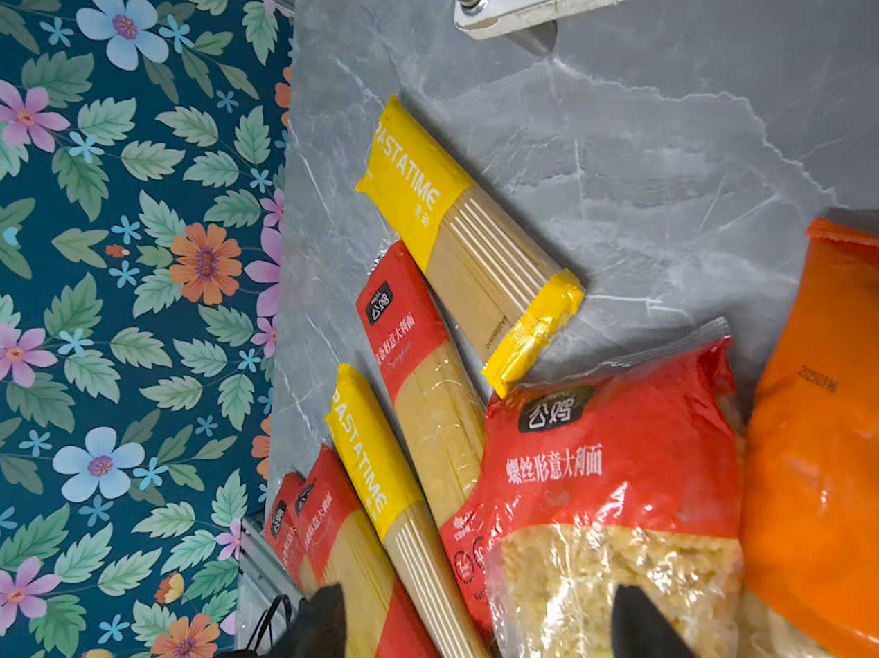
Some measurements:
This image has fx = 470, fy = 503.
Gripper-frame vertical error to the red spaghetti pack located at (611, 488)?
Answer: 6.0 centimeters down
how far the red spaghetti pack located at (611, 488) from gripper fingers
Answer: 13.4 centimeters
